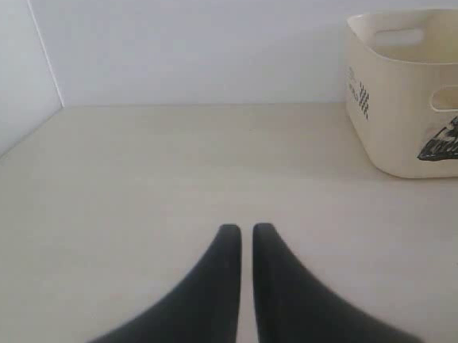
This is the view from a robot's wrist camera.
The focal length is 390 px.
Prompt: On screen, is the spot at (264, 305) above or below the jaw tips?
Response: below

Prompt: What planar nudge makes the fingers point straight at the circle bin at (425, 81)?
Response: 16.7 centimeters to the right and 1.1 centimeters up

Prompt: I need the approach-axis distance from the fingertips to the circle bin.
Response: roughly 27.6 centimeters

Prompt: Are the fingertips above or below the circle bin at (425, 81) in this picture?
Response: below

